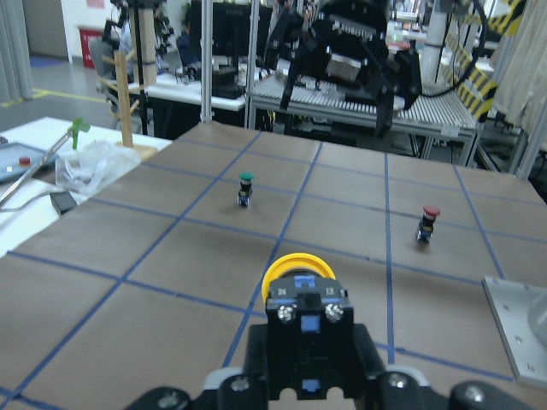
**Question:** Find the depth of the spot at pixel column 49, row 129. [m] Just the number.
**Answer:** 1.47

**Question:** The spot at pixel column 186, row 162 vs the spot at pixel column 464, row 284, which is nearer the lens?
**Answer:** spot at pixel column 464, row 284

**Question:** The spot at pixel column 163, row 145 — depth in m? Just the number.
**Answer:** 1.39

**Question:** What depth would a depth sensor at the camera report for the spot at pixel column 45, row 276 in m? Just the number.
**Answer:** 0.71

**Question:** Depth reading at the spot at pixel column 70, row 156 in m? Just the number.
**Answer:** 1.21

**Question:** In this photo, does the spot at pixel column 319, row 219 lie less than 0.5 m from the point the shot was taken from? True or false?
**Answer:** false

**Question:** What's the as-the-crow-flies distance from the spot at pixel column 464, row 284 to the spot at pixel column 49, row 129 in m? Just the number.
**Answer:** 1.46

